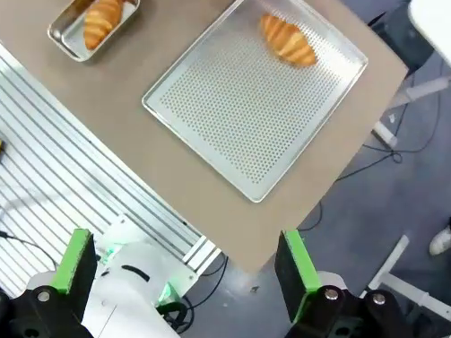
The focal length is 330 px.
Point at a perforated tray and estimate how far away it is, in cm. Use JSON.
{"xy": [248, 110], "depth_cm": 63.5}
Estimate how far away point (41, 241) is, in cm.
76.0
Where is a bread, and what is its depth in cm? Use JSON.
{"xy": [288, 43], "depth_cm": 60.2}
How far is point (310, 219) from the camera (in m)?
1.49
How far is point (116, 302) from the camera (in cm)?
43.4
